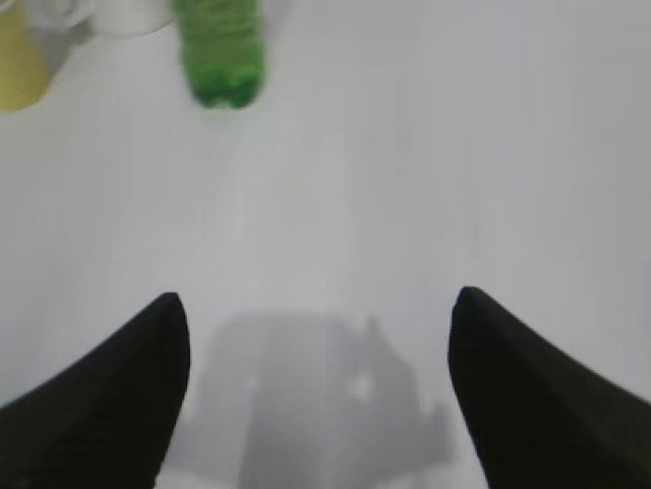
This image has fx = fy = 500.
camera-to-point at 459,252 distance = 287 mm
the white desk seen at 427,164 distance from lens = 318 mm
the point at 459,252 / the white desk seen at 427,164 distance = 63 mm
